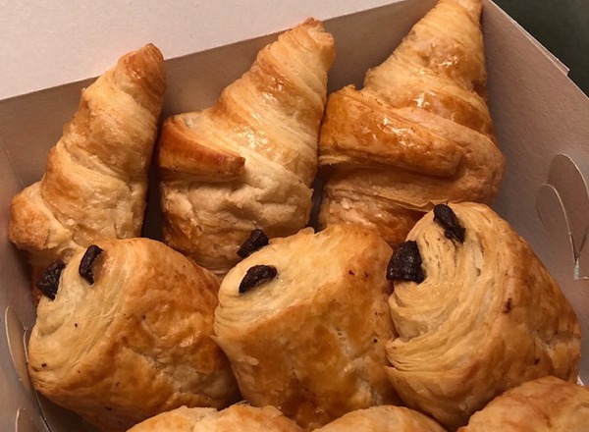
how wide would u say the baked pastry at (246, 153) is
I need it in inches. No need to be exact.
2 inches or so.
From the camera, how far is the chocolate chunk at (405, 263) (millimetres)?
Somewhere near 346 millimetres.
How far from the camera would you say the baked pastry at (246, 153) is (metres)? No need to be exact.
The baked pastry at (246, 153) sits about 0.38 metres away.
